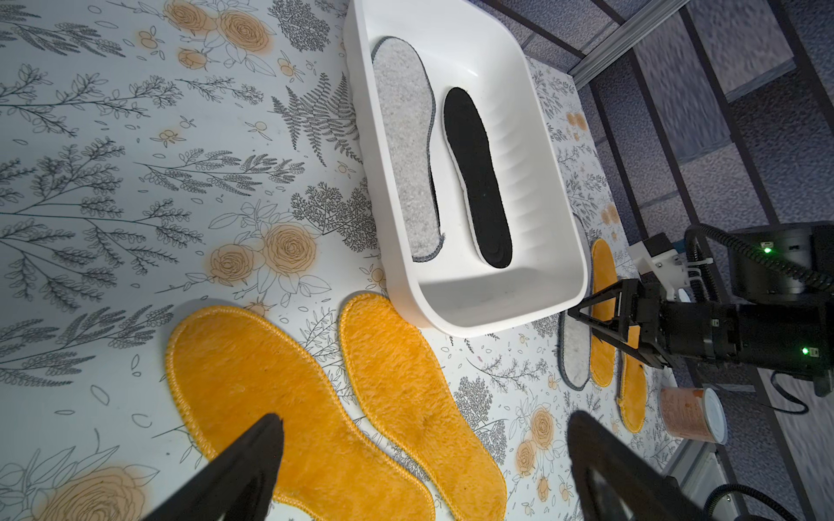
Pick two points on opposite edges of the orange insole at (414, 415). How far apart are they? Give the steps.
Physical span ≈ 7.1 cm
Opposite edges: (382, 434), (451, 395)
Span in pixels = √((451 − 382)² + (434 − 395)²) = 79 px
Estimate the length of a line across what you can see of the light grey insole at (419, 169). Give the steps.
Physical span ≈ 25.0 cm
Opposite edges: (395, 38), (435, 256)
Span in pixels = √((435 − 395)² + (256 − 38)²) = 222 px
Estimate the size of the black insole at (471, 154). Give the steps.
Physical span ≈ 23.2 cm
Opposite edges: (453, 87), (502, 267)
Span in pixels = √((502 − 453)² + (267 − 87)²) = 187 px
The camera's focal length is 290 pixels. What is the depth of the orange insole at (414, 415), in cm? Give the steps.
Depth = focal length × physical span ÷ span in pixels = 290 × 7.1 ÷ 79 = 26.1 cm
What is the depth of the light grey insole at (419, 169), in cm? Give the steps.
Depth = focal length × physical span ÷ span in pixels = 290 × 25.0 ÷ 222 = 32.7 cm
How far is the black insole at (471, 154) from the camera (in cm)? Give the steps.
Depth = focal length × physical span ÷ span in pixels = 290 × 23.2 ÷ 187 = 36.0 cm
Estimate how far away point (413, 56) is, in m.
0.349
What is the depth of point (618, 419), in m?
0.420
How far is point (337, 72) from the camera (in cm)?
30.9
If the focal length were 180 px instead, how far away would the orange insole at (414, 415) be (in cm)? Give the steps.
Depth = focal length × physical span ÷ span in pixels = 180 × 7.1 ÷ 79 = 16.2 cm
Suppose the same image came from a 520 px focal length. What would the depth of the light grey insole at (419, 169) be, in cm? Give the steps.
Depth = focal length × physical span ÷ span in pixels = 520 × 25.0 ÷ 222 = 58.6 cm
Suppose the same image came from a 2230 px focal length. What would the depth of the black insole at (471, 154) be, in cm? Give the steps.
Depth = focal length × physical span ÷ span in pixels = 2230 × 23.2 ÷ 187 = 276.7 cm
